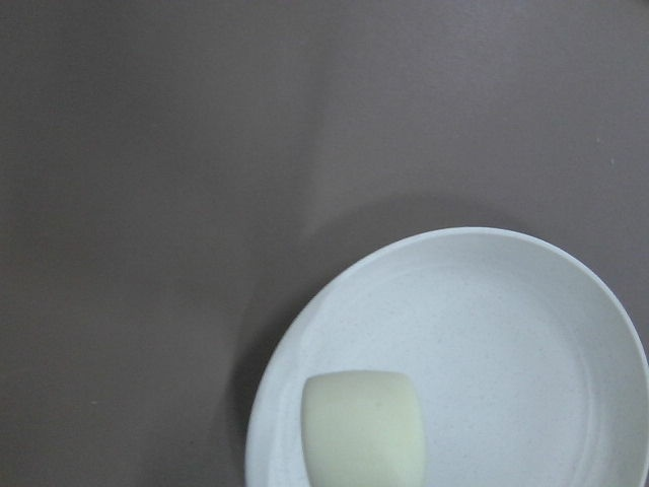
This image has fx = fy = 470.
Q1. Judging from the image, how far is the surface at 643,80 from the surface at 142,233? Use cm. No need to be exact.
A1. ~28 cm.

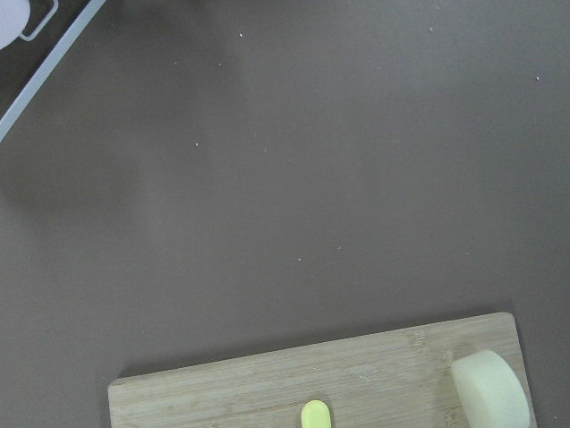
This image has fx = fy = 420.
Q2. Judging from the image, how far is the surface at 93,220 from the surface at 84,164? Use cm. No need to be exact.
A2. ~5 cm.

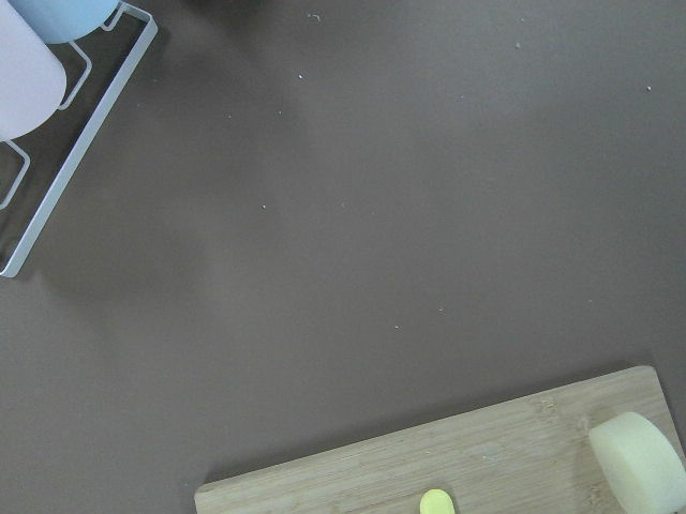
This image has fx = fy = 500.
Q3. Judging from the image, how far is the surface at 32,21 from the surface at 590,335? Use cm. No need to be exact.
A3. ~43 cm.

